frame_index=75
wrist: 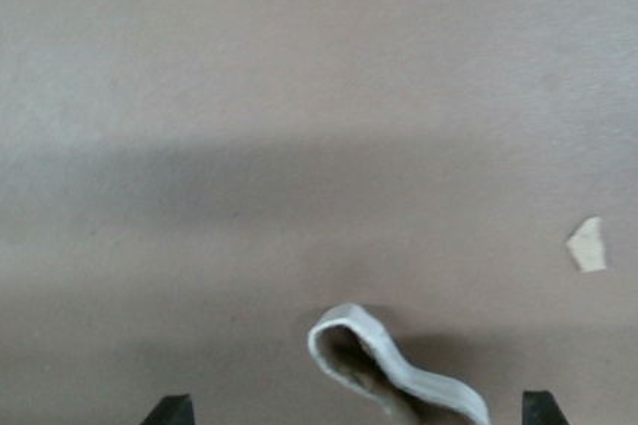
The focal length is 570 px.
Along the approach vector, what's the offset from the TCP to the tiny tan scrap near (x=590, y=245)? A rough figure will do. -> ~37 mm
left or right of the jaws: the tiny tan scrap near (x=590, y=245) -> right
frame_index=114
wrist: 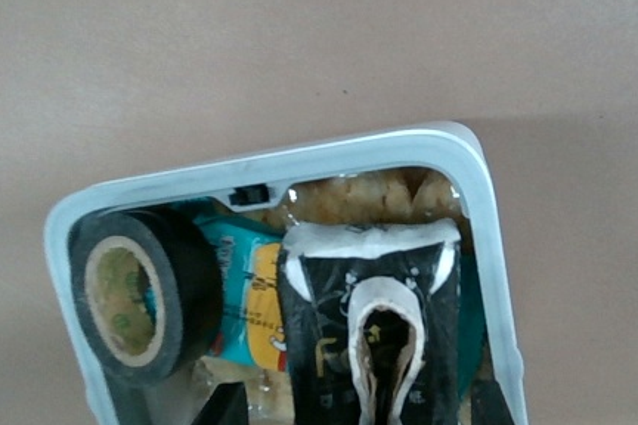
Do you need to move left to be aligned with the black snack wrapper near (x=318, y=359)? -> yes
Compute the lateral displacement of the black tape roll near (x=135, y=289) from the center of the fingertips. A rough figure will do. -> 79 mm to the left
